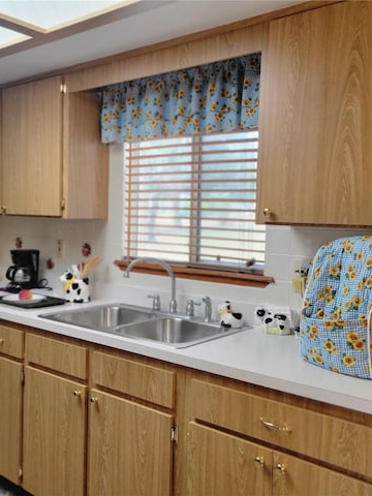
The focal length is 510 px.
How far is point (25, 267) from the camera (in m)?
3.123
